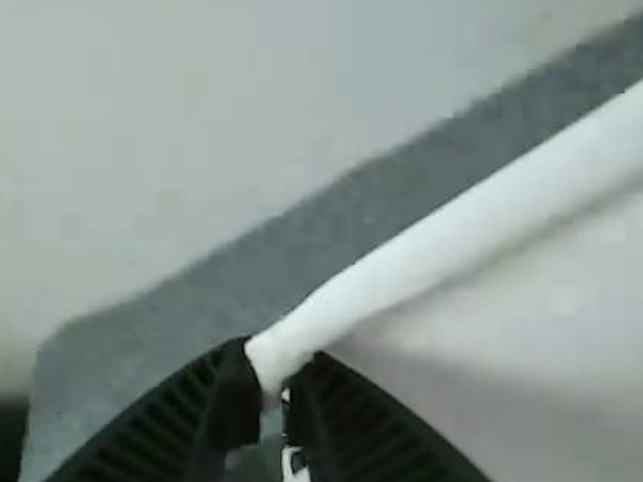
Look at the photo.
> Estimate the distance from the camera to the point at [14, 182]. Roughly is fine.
Approximately 540mm.
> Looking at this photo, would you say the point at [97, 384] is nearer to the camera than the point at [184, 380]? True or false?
false
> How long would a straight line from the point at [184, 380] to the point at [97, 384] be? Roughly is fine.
~539mm
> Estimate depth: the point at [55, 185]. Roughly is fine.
548mm, roughly.
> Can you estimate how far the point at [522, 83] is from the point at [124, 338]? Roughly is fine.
Just about 409mm.
